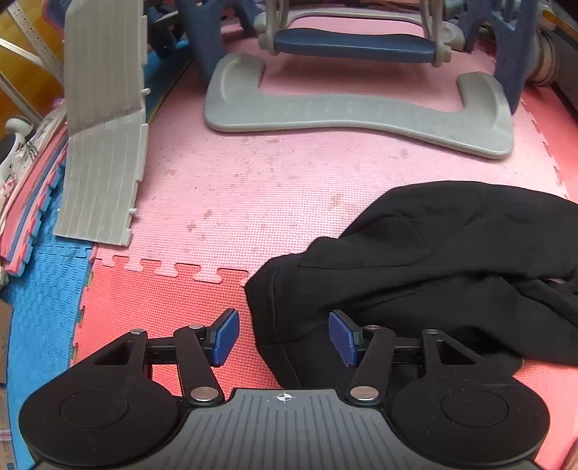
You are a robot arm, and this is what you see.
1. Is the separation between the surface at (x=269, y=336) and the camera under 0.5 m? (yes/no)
Yes
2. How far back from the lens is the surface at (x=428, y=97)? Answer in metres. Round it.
Its depth is about 0.45 m.
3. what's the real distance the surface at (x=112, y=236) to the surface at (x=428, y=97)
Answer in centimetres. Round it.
approx 69 cm
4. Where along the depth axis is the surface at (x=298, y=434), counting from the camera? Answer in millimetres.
That's 47 mm.
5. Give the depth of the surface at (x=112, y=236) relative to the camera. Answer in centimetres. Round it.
Looks like 42 cm.
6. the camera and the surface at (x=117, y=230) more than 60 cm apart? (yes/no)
No
